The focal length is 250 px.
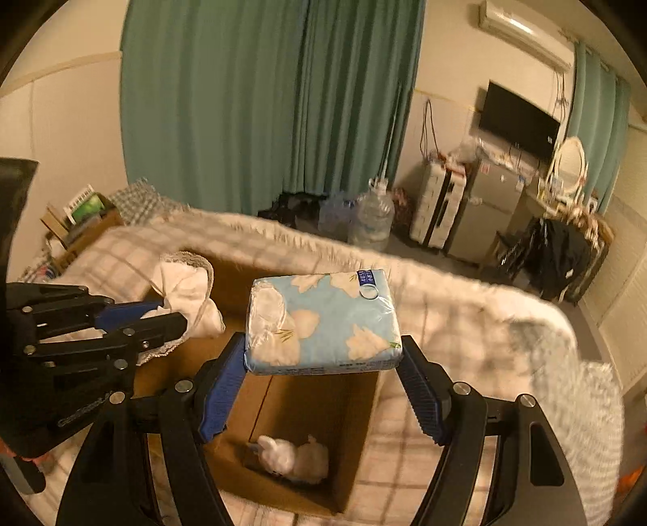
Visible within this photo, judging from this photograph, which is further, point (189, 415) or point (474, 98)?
point (474, 98)

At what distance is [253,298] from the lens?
4.74 inches

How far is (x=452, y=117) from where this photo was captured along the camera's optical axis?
1478 millimetres

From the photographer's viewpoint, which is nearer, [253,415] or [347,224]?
[253,415]

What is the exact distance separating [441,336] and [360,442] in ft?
0.646

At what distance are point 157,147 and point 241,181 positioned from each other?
2.478 feet

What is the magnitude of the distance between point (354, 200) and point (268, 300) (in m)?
1.909

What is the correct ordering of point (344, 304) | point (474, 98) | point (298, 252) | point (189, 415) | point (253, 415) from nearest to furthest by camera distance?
point (189, 415), point (344, 304), point (253, 415), point (298, 252), point (474, 98)

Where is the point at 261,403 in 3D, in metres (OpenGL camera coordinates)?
(-0.068, -0.143, -0.238)

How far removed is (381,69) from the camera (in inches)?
58.21

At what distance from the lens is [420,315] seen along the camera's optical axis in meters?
0.328

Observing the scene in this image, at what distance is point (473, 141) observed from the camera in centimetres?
150.7

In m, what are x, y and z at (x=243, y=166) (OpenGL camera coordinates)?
(-0.516, 0.670, -1.449)

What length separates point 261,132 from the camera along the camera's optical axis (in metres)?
1.491

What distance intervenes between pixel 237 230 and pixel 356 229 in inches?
49.01

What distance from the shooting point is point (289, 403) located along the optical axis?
0.240 m

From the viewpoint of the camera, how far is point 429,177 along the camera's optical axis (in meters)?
1.463

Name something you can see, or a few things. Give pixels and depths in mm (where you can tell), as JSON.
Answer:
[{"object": "blue flowered tissue pack", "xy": [323, 319], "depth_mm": 113}, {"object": "box", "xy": [356, 425]}, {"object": "cloth", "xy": [190, 291], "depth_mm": 159}]
